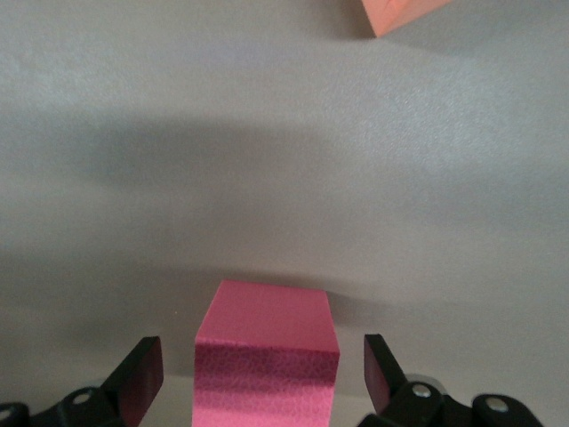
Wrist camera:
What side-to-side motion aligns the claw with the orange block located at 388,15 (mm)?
51 mm right
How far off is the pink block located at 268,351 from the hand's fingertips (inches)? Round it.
1 in
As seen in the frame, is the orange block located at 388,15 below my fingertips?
no
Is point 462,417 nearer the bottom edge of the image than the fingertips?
yes
